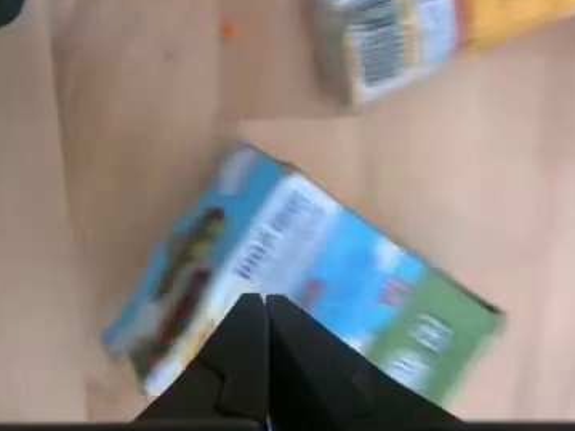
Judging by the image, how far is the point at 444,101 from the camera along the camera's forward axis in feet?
0.607

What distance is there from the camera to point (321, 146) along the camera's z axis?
0.169 meters

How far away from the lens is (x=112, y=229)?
5.79 inches

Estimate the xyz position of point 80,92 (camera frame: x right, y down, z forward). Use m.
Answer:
(-0.056, -0.033, 0.135)

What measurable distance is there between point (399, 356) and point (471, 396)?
0.251 feet

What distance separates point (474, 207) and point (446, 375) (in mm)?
63

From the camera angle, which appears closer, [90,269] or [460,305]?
[90,269]

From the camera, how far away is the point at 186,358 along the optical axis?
0.443 feet

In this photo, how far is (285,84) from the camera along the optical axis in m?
0.160

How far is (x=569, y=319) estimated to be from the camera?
238 mm

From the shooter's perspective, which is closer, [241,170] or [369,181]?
[241,170]

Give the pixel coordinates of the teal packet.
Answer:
(297, 295)

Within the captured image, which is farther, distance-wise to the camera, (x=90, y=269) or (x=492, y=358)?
(x=492, y=358)

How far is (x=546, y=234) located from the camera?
8.69 inches

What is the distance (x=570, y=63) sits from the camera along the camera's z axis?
205mm

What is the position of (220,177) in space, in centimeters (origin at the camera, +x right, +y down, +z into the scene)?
(-2.1, -1.1, 15.6)

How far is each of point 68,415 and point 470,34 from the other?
16.5 cm
